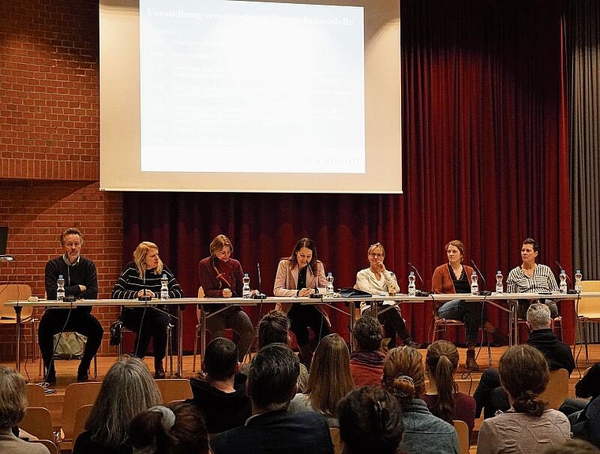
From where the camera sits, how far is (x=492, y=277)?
809 cm

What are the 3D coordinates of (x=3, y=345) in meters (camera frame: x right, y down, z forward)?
(-2.79, 1.11, 7.00)

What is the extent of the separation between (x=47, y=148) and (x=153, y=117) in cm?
107

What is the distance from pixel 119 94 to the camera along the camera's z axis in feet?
22.6

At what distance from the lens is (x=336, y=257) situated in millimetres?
7809

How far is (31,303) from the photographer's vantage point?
518cm

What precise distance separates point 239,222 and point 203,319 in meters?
1.93

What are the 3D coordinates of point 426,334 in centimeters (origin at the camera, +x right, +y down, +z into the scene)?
(135, 115, 795)

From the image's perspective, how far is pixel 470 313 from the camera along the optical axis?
630cm

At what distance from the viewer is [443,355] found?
2.94m

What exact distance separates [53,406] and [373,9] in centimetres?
486

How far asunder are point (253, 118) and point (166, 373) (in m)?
2.63

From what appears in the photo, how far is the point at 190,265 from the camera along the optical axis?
741 cm

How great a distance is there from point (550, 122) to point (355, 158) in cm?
241

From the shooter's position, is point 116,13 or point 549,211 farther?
point 549,211

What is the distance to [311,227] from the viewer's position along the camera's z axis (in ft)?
25.5

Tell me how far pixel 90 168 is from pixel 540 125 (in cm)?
486

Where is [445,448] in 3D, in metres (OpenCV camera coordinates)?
(0.46, 0.70, 2.35)

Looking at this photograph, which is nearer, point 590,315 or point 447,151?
point 590,315

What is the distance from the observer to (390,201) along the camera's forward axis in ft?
25.8
